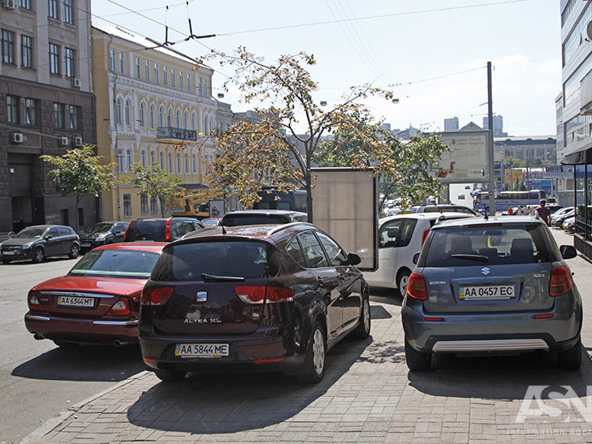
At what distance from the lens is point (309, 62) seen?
11292 mm

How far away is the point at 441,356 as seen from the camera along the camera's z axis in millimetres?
7523

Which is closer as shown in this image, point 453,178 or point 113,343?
point 113,343

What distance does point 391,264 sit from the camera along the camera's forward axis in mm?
13367

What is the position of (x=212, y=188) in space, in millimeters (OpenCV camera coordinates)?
(-6539, -2603, 52334)

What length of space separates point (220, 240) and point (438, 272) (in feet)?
6.99

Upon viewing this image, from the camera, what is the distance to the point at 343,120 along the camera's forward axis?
37.8 ft

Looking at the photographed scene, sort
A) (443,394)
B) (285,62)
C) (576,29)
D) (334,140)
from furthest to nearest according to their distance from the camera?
(576,29), (334,140), (285,62), (443,394)

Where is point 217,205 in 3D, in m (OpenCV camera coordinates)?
(-4.41, -0.91, 37.45)

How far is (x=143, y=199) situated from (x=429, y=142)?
3055 cm

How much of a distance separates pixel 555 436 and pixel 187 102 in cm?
5924

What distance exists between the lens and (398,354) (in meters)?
7.98

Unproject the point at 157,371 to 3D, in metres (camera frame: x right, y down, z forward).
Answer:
(-1.36, 1.47, 6.57)

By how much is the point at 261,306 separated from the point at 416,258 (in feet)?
23.0

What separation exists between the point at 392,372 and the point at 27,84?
38.0 meters

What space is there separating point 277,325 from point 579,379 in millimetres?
2848

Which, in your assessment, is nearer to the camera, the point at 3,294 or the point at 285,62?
the point at 285,62

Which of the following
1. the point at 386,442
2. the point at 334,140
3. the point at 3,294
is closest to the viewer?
the point at 386,442

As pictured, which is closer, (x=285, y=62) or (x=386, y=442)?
(x=386, y=442)

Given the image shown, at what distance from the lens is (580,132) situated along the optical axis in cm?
4664

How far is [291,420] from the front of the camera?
5.44 metres

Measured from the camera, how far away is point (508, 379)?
251 inches

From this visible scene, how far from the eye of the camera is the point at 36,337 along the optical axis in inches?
321
